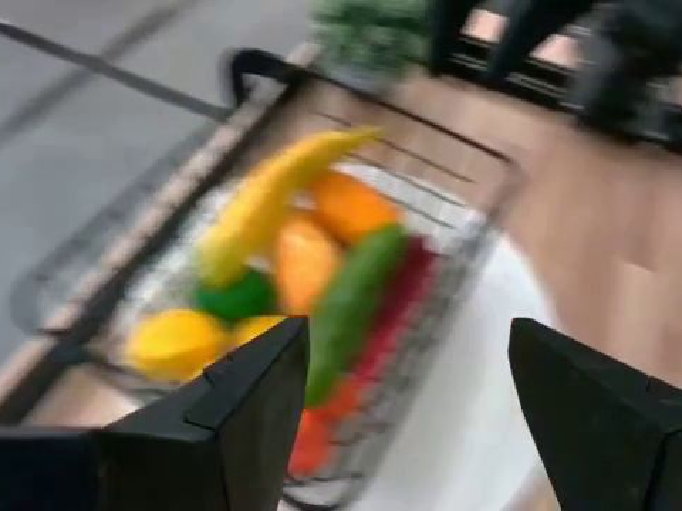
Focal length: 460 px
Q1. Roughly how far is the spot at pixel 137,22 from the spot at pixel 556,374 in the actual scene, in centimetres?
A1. Close to 258.4 cm.

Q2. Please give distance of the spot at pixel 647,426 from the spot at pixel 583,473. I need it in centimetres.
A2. They're about 2.0 cm apart.

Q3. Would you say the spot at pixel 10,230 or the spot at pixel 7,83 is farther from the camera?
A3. The spot at pixel 7,83, it's more distant.

